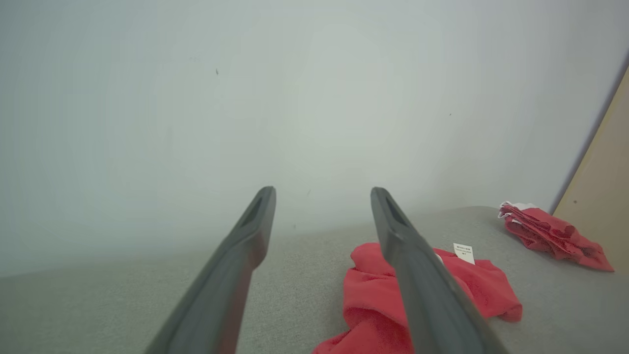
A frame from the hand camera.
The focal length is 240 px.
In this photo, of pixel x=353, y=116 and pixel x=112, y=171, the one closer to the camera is pixel x=112, y=171.
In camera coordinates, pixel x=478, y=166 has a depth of seventy-five centimetres.
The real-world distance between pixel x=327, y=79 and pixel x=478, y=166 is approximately fifty-nine centimetres.
